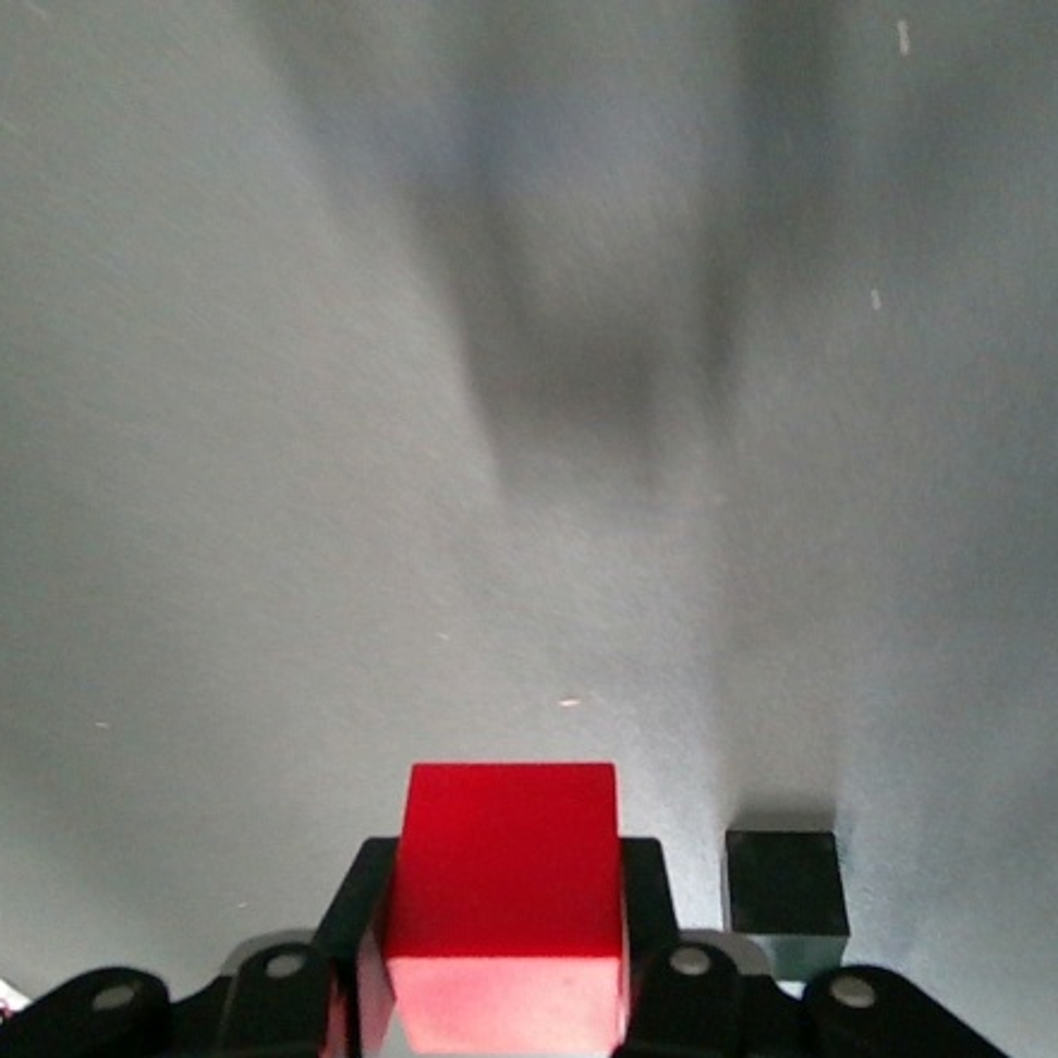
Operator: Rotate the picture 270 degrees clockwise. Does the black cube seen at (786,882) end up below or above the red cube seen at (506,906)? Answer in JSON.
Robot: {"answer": "above"}
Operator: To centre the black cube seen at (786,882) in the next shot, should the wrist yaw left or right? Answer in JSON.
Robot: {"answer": "right"}
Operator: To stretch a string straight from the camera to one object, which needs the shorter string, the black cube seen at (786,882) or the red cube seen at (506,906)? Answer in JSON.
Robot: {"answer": "the red cube"}
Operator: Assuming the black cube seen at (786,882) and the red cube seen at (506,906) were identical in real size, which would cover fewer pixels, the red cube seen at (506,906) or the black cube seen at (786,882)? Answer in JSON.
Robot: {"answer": "the black cube"}
